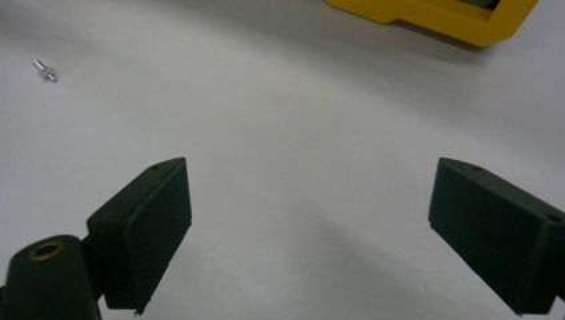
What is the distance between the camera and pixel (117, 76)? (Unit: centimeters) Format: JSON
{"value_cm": 20.2}
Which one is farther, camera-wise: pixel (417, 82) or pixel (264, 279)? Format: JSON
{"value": "pixel (417, 82)"}
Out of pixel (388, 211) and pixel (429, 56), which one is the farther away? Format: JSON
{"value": "pixel (429, 56)"}
